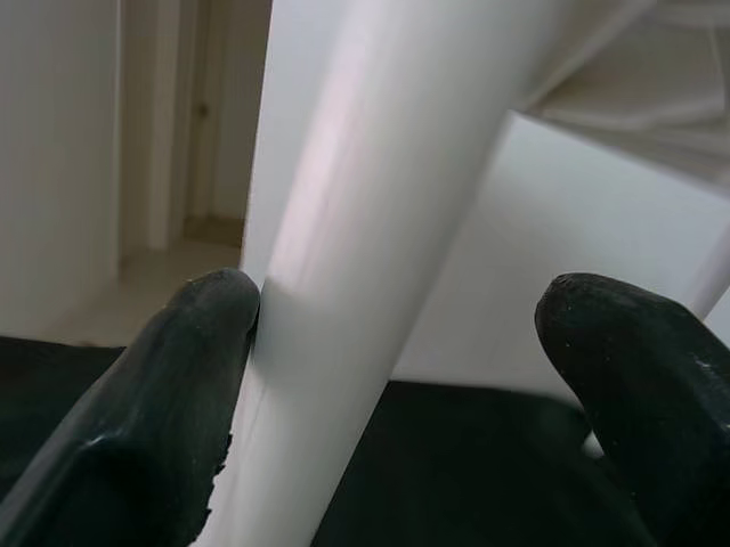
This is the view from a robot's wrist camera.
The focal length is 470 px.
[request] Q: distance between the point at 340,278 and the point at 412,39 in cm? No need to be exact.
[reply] Approximately 4cm
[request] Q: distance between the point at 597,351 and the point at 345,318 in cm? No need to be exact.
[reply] Approximately 5cm
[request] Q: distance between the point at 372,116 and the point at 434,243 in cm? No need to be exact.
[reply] Approximately 3cm
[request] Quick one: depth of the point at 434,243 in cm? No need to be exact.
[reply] Approximately 9cm
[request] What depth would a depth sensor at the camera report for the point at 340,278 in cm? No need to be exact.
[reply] Approximately 9cm
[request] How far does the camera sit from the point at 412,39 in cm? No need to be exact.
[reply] Approximately 7cm
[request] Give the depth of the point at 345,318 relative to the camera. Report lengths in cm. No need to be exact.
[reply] Approximately 9cm
